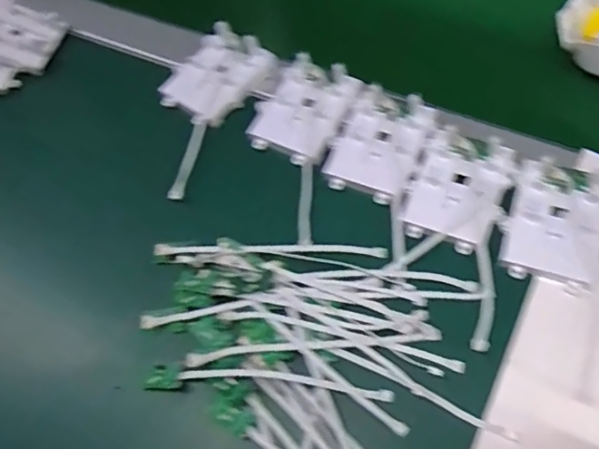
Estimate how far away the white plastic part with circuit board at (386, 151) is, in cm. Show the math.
Edge pixels: (411, 95), (364, 192)
Real span ≈ 8.3 cm
Span in the image = √((411 - 364)² + (192 - 95)²) = 108 px
Focal length ≈ 560 px
Distance from the camera = focal length × real span / span in the image = 560 × 8.3 / 108 = 43.0 cm
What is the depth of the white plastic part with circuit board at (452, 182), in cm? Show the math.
Edge pixels: (497, 140), (460, 253)
Real span ≈ 8.6 cm
Span in the image = √((497 - 460)² + (253 - 140)²) = 119 px
Distance from the camera = focal length × real span / span in the image = 560 × 8.6 / 119 = 40.5 cm
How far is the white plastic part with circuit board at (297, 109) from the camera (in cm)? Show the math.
Edge pixels: (343, 64), (290, 158)
Real span ≈ 8.6 cm
Span in the image = √((343 - 290)² + (158 - 64)²) = 108 px
Distance from the camera = focal length × real span / span in the image = 560 × 8.6 / 108 = 44.6 cm
